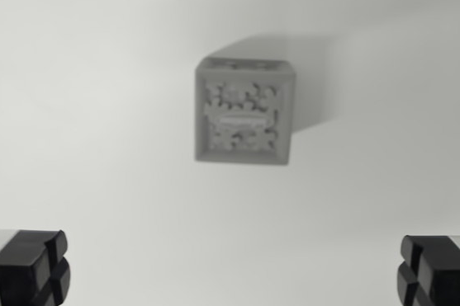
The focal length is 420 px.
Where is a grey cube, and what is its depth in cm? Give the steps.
Pixel: (244, 95)
Endpoints: (196, 109), (291, 113)
Size in pixels = √((291 - 196)² + (113 - 109)²) = 95 px
Actual size ≈ 5.3 cm
Distance from the camera = focal length × actual size / size in pixels = 420 × 5.3 / 95 = 23.4 cm
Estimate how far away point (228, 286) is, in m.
0.324
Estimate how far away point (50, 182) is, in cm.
30.0
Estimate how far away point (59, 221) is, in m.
0.309
